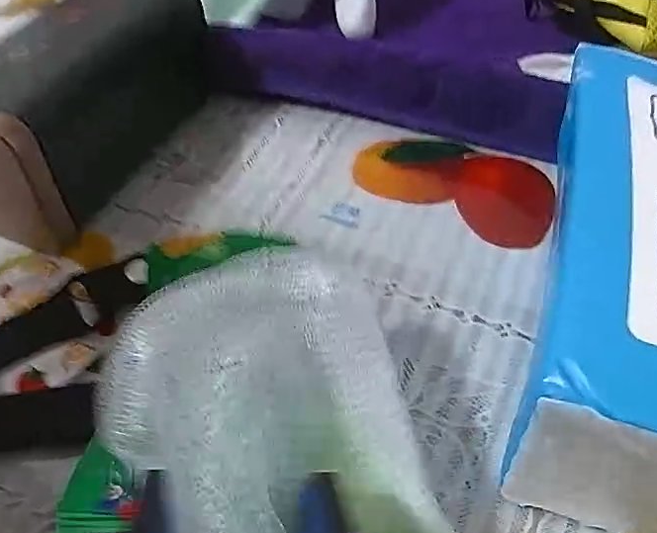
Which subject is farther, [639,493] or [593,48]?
[593,48]

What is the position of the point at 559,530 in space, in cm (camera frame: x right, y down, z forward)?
(6.5, 6.9, 14.6)

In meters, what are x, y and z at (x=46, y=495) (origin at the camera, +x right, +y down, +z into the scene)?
(-0.082, 0.066, 0.155)

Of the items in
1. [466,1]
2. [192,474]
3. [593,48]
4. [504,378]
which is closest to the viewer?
[192,474]

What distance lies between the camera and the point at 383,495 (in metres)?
0.13

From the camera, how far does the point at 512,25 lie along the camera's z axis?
0.33 meters

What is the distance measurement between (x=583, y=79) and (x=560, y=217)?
56mm

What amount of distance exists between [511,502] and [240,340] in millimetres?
87

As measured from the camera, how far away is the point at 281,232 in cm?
22.6

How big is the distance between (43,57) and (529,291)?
0.20 m

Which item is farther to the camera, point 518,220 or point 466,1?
point 466,1

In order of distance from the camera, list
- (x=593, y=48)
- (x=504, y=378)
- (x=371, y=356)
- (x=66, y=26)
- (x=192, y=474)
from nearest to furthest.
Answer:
(x=192, y=474), (x=371, y=356), (x=504, y=378), (x=593, y=48), (x=66, y=26)

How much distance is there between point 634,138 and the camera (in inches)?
6.45

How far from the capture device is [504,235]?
22.2 centimetres

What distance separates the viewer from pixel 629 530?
13.7cm

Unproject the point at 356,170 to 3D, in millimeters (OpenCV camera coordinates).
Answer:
(12, -39, 248)

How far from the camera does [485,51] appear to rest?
0.31 m

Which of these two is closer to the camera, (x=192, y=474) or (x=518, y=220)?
(x=192, y=474)

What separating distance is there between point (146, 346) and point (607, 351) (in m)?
0.10

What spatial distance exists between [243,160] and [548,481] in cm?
17.9

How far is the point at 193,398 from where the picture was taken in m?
0.12

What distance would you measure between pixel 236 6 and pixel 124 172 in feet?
0.40

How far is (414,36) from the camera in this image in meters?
0.32
